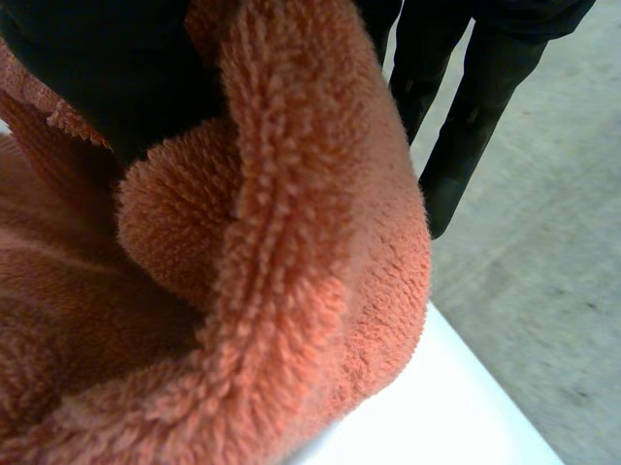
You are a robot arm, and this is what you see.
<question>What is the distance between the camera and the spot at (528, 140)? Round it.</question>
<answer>24 inches</answer>
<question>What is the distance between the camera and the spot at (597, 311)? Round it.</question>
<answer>20 inches</answer>
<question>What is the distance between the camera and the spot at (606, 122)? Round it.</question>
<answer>22 inches</answer>
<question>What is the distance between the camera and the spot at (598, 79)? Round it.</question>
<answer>22 inches</answer>
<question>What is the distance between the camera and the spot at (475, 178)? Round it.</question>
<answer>25 inches</answer>
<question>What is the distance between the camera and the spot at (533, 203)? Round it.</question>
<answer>23 inches</answer>
